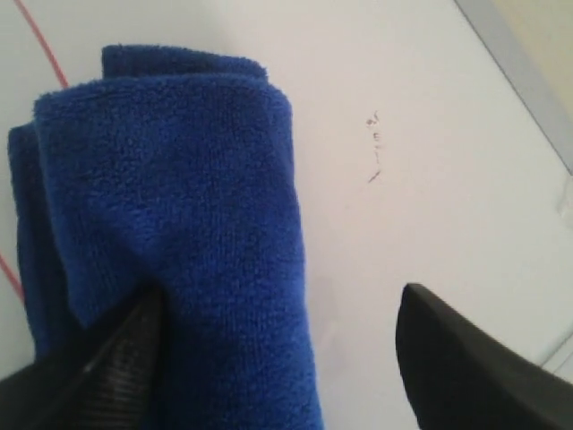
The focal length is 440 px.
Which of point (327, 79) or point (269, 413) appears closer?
point (269, 413)

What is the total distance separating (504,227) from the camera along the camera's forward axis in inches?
6.95

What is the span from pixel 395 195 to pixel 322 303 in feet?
0.16

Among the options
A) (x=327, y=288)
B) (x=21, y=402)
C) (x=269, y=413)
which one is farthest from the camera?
(x=327, y=288)

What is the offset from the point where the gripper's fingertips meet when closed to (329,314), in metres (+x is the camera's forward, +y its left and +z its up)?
(0.035, -0.016, -0.009)

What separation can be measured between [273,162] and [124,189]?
0.04 meters

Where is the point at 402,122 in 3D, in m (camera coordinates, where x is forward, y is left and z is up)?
(0.173, -0.046, 0.029)

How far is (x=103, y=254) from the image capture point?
0.11m

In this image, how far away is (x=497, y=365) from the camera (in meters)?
0.08

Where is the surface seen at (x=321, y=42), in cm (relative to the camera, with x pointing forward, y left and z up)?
(17.0, -1.4, 5.9)

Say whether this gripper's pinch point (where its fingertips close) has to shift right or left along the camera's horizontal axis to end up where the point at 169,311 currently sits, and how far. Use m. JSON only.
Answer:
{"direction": "left", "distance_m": 0.028}

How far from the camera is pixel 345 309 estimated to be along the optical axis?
6.17 inches

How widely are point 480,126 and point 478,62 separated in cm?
2.8

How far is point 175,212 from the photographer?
0.11 m

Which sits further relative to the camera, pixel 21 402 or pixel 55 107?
pixel 55 107

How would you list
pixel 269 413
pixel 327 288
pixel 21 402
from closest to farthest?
pixel 21 402 < pixel 269 413 < pixel 327 288

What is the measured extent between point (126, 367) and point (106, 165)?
0.152 ft

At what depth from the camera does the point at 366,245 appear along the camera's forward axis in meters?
0.16

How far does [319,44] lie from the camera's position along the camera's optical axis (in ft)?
0.56

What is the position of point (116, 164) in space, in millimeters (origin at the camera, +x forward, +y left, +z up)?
(107, 41, 8)

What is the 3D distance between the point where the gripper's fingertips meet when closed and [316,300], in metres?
0.04

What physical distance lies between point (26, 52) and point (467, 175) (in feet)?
0.54

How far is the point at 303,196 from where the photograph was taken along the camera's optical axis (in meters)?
0.16

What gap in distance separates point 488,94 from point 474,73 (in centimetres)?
1.0

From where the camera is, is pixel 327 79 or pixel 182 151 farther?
pixel 327 79

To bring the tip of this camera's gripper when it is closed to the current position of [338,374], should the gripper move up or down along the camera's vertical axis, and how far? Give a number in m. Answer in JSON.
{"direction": "down", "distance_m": 0.029}

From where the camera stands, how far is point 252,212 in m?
0.11
